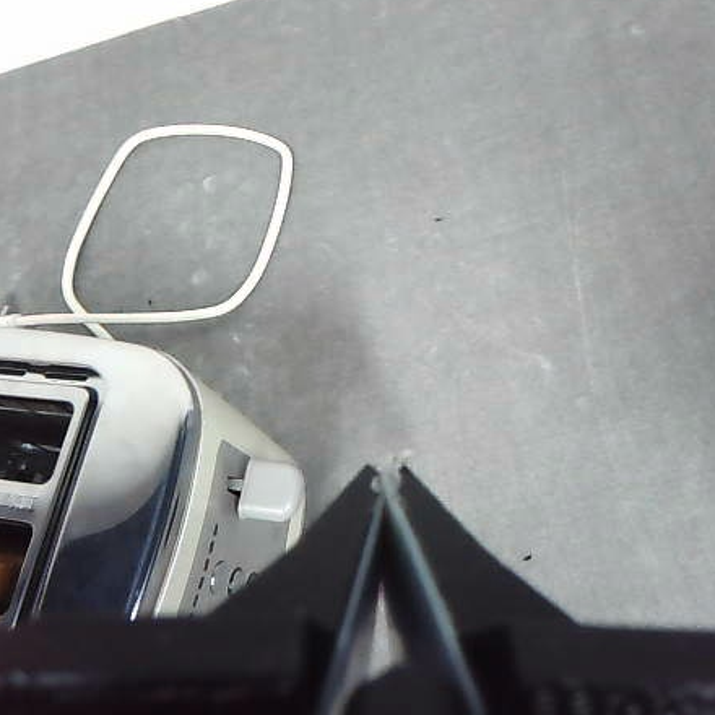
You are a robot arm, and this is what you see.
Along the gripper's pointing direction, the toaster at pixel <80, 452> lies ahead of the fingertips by 15.9cm.
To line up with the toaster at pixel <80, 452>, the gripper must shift left.
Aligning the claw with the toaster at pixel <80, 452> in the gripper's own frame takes 13.4cm to the left and 8.6cm down.
